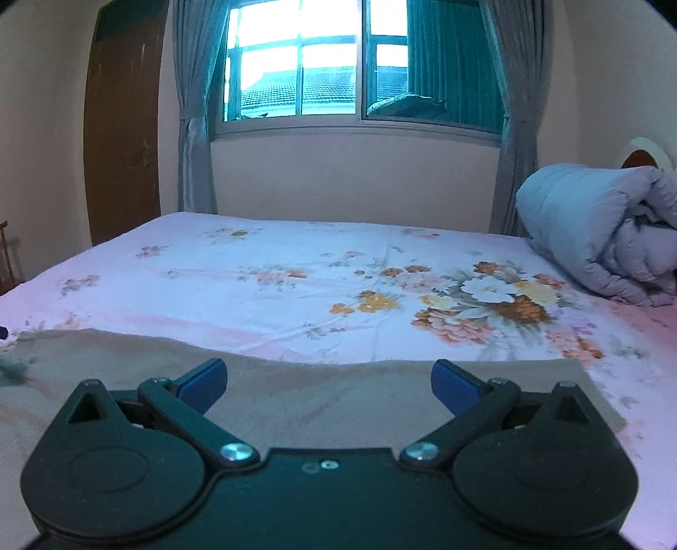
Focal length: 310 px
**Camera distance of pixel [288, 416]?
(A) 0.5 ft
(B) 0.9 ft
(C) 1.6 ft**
(B)

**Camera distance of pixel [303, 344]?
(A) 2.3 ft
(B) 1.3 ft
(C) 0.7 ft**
(B)

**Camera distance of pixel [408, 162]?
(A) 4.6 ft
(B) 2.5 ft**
(A)

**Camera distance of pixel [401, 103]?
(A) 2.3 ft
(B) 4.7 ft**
(B)

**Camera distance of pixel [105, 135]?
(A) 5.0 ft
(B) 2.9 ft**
(A)

